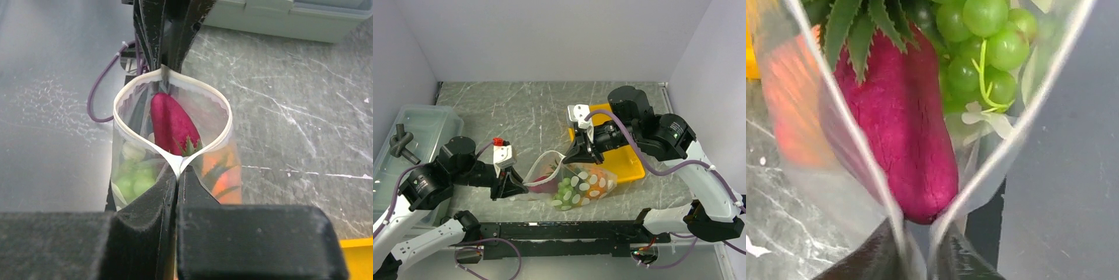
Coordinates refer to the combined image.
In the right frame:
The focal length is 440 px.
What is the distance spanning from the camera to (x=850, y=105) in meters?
0.147

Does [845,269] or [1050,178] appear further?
[1050,178]

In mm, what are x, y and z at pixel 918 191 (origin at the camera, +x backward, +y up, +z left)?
(-136, -16, 4)

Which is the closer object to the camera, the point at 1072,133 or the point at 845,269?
the point at 845,269

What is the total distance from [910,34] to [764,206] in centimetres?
31.7

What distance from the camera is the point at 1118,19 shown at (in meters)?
0.622

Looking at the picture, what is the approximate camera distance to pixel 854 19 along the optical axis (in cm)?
15.0

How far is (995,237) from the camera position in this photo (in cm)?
45.3

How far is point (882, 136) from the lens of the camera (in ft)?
0.460

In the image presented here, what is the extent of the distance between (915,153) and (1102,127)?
1.512ft

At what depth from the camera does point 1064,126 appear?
53.0cm

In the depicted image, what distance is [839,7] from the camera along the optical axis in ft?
0.488

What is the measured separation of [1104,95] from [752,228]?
0.445m

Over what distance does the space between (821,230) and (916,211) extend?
1.009 ft

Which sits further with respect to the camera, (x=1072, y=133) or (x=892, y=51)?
(x=1072, y=133)

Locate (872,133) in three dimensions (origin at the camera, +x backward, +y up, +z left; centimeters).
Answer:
(-14.2, 0.2, 1.9)

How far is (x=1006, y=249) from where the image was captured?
0.453 metres
